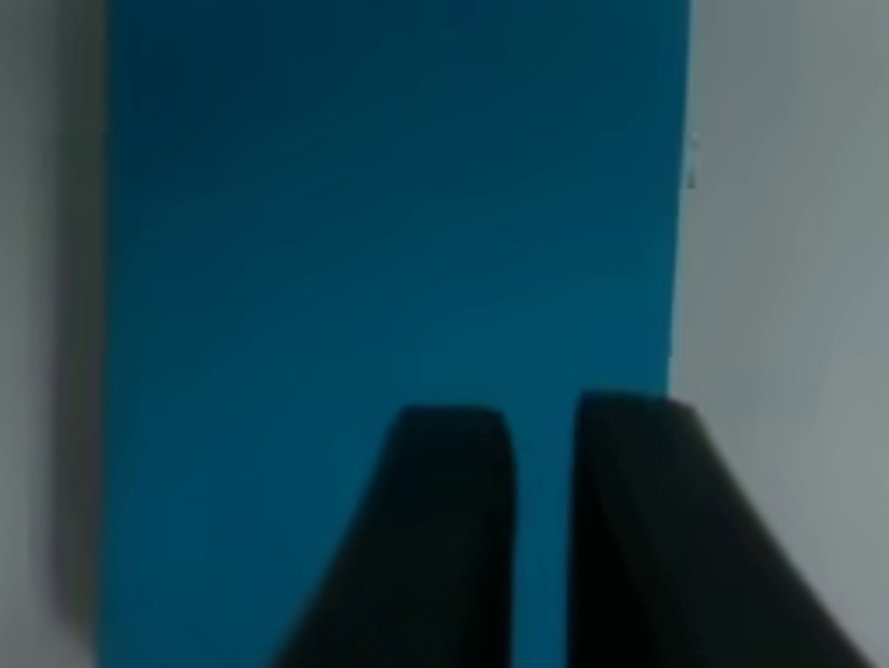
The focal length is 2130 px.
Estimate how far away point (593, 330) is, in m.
0.187
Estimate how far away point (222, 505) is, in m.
0.187
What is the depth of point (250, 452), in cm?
18.7
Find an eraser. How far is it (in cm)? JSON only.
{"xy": [400, 12], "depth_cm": 18.3}
